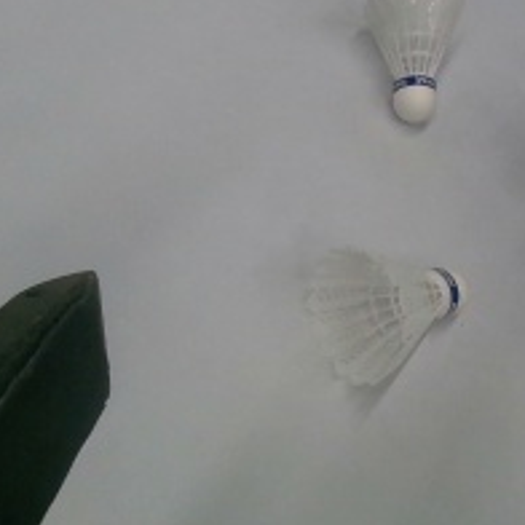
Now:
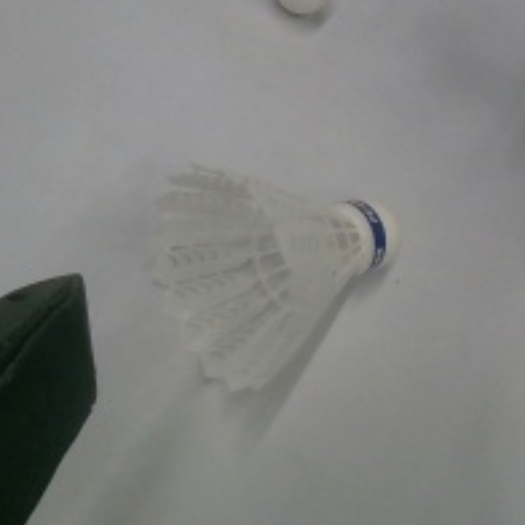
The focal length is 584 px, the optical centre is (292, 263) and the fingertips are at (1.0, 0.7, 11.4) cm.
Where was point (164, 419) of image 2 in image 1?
[305, 398]
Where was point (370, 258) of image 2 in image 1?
[447, 309]
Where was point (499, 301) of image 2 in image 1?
out of view
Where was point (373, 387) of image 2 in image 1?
[441, 394]
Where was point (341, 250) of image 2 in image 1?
[429, 302]
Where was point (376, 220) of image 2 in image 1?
[454, 285]
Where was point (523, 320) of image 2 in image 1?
out of view
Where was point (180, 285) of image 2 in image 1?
[323, 313]
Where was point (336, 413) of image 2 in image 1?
[415, 408]
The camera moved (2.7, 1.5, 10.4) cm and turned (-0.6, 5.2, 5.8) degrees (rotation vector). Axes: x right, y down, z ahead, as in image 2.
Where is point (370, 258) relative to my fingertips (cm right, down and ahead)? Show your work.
Same point in image 1: (447, 309)
Lens distortion: small
Corrected for the turn = (447, 309) rotated by (0.6, -5.2, -5.8) degrees = (395, 289)
Shift in y = 289 - 258 = 31 px
Pixels from centre = 289 - 263 = 26 px
Depth = (focal length × move down - pixels from centre × move ahead) / shift = (584 × 1.5 - 26 × 10.4) / 31 = (876 - 270.4) / 31 = 605.6 / 31 = 19.5 cm
Right of the camera = (x - centre x) × depth / focal length = (370 - 292) × 19.5 / 584 = 2.6 cm
Down from the camera = (y - centre y) × depth / focal length = (258 - 263) × 19.5 / 584 = -0.2 cm
Offset = (right, down, depth) - fingertips = (2.6, -0.2, 19.5) - (1.0, 0.7, 11.4) = (1.6, -0.9, 8.1) cm
Between the fingers? no
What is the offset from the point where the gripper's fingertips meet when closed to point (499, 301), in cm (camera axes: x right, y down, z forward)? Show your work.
Same point in image 1: out of view, so can't triangulate
Depth by eye ≈ 22.7 cm
Right of the camera = (x - centre x) × depth / focal length = (499 - 292) × 22.7 / 584 = 8.0 cm
Down from the camera = (y - centre y) × depth / focal length = (301 - 263) × 22.7 / 584 = 1.5 cm
Offset = (right, down, depth) - fingertips = (8.0, 1.5, 22.7) - (1.0, 0.7, 11.4) = (7.0, 0.8, 11.3) cm
Between the fingers? no
